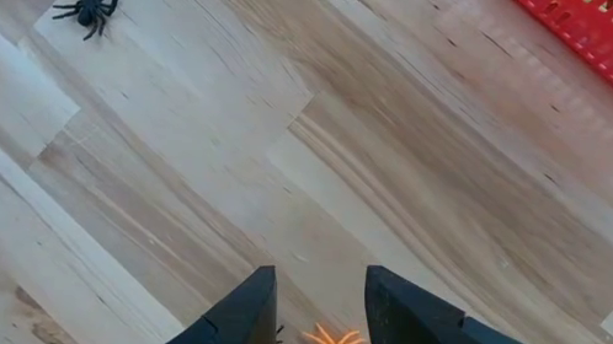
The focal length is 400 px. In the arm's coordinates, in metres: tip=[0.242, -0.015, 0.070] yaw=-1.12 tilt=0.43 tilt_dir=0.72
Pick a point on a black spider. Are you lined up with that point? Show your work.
Black spider: at (90, 17)
Where the gripper would land: (332, 263)
Gap right in the picture ~ -0.124 m
Gap up in the picture ~ 0.125 m
Picture right, in the arm's axes = (cos(yaw), sin(yaw)) = (cos(-1.12), sin(-1.12)) = (0.436, -0.900)
Picture up, in the arm's axes = (-sin(yaw), cos(yaw)) = (0.900, 0.436)
Move = gap right * picture right + gap up * picture up = -0.124 * (0.436, -0.900) + 0.125 * (0.900, 0.436) = (0.058, 0.166) m
Target = tip + move = (0.242, -0.015) + (0.058, 0.166) = (0.300, 0.151) m
Distance to move = sqrt(0.058**2 + 0.166**2) = 0.176 m
Lined up (within 0.02 m)? 0.176 >= 0.02, so no
